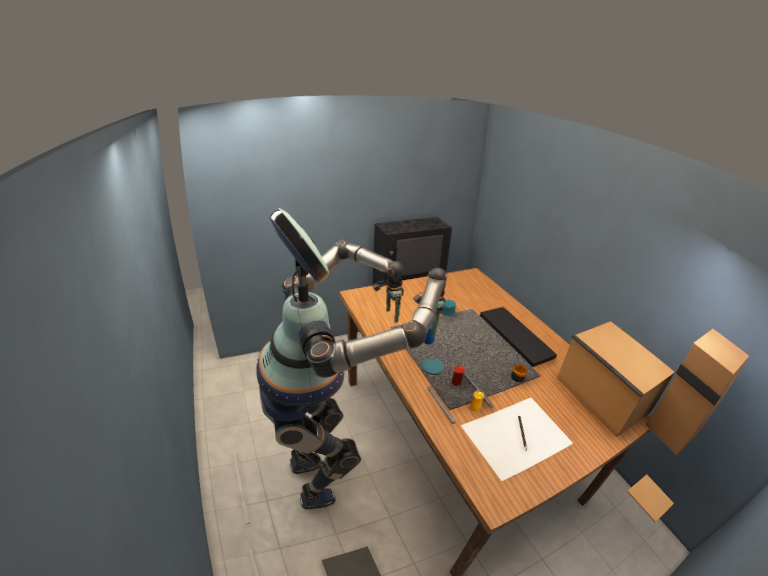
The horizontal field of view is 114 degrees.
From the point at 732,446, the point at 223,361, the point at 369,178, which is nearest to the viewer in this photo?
the point at 732,446

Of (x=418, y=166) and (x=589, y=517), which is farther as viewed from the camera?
(x=418, y=166)

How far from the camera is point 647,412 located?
143.6cm

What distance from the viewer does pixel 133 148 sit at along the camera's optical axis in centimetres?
159.0

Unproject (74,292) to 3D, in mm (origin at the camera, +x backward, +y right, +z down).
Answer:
(-830, -858, 12)

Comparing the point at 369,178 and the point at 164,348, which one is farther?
the point at 369,178

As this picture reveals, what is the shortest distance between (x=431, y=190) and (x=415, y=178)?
0.174m

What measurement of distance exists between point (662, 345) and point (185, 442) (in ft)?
8.573

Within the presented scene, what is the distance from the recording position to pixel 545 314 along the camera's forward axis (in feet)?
8.202

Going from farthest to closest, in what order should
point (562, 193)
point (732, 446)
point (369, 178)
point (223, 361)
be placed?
point (223, 361)
point (369, 178)
point (562, 193)
point (732, 446)

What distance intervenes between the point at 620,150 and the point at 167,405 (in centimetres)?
267.8

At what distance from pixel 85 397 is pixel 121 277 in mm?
660

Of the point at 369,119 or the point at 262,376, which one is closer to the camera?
the point at 262,376

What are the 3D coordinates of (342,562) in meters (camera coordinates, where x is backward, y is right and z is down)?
(-1.524, -0.199, 1.319)

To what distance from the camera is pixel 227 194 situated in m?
2.231

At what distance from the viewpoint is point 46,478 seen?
1.587ft

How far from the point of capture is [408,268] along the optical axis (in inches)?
108.58

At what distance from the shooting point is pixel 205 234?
229.3 cm

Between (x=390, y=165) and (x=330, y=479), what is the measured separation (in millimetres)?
1998

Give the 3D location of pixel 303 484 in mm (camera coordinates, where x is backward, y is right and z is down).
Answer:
(-1932, -449, 1096)

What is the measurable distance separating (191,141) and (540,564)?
3.030 metres

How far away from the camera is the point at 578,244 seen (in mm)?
2128

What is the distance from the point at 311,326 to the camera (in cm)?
128.5
